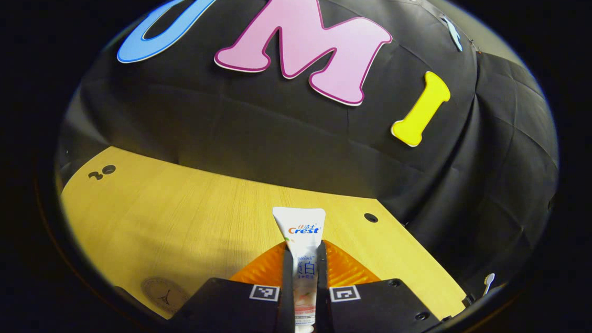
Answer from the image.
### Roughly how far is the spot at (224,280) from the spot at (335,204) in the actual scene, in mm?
482 millimetres.

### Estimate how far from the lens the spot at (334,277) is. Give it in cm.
7.4 centimetres.

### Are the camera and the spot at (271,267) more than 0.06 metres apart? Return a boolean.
True

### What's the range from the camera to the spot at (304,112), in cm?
36.9 centimetres.

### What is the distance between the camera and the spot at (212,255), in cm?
22.3 centimetres.

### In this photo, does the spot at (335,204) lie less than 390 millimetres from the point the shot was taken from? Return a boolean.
False

